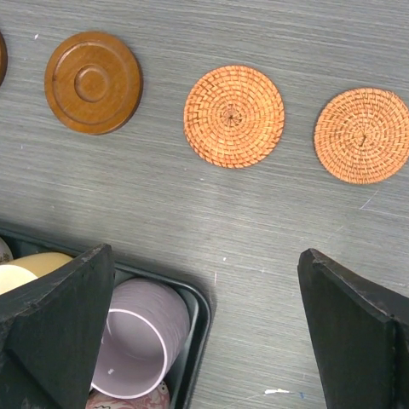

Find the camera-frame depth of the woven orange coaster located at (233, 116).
Around 391 mm.

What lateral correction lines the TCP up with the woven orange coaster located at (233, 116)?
Right: 26 mm.

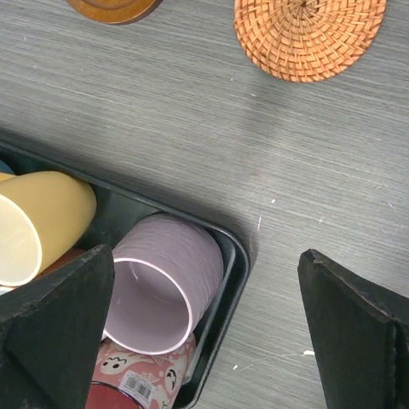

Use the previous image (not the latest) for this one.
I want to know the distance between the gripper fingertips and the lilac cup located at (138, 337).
Around 313 mm.

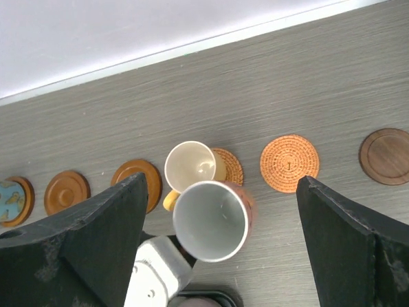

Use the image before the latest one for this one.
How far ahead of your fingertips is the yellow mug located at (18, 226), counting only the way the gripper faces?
Around 88 mm.

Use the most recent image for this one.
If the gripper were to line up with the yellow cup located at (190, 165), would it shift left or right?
Left.

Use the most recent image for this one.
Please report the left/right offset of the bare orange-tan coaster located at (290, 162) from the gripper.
Right: 111 mm.

